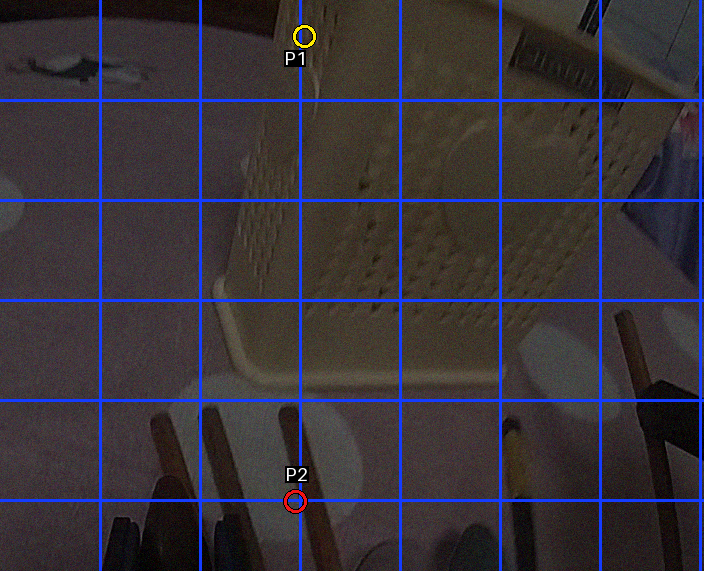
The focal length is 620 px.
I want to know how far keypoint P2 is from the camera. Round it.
0.19 m
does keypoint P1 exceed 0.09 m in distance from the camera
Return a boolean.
true
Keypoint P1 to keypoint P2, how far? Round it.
0.15 m
